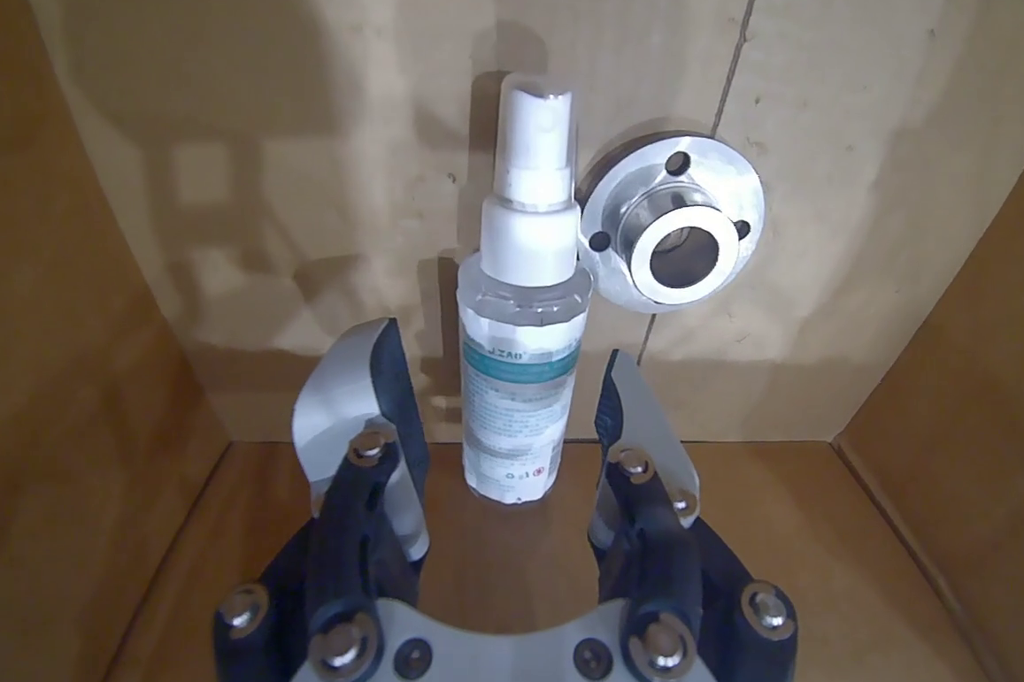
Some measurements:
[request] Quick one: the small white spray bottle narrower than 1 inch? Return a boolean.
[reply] False
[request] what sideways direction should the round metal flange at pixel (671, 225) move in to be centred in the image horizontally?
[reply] Left.
